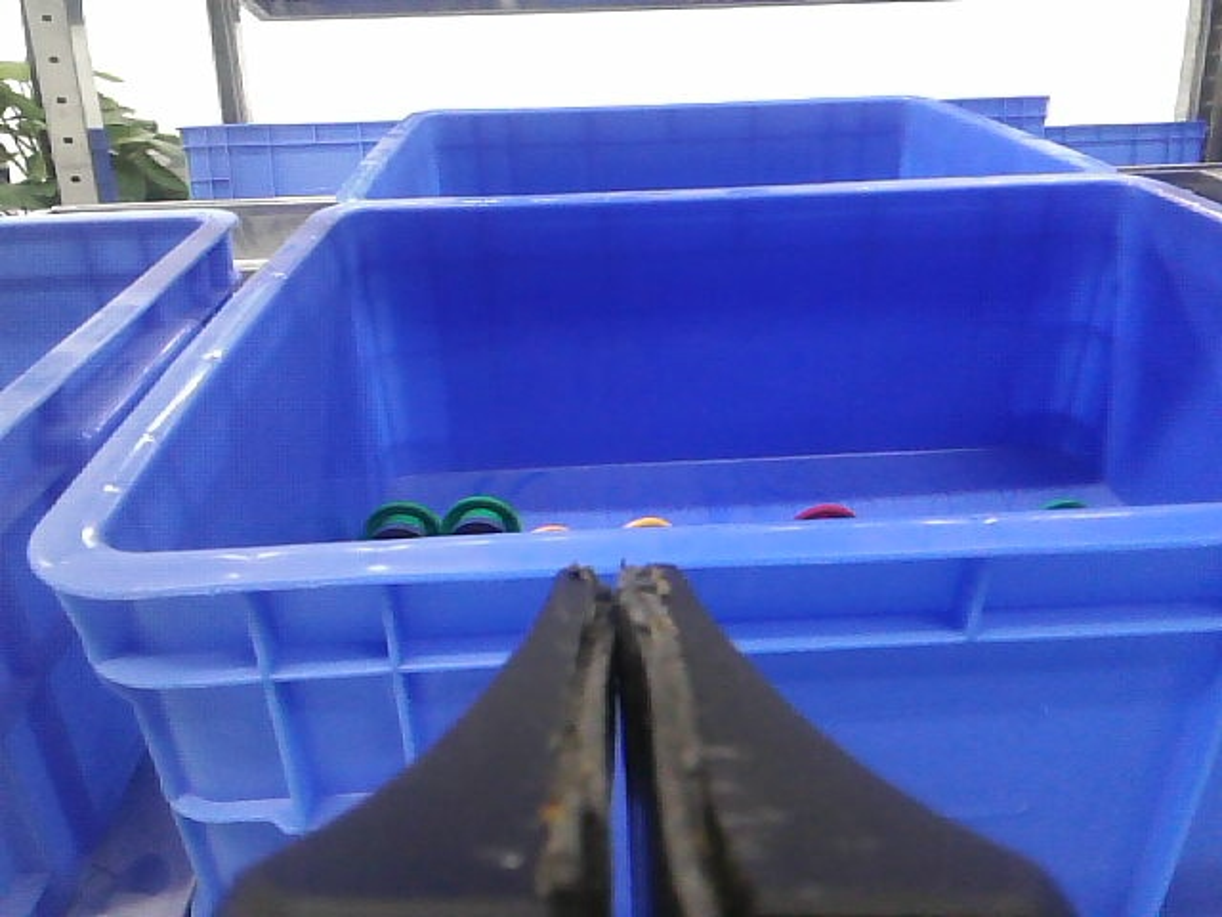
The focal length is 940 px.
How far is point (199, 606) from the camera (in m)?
0.206
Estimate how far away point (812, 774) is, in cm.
6.8
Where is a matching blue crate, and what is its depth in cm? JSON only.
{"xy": [545, 151], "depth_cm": 75.0}
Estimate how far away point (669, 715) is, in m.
0.079
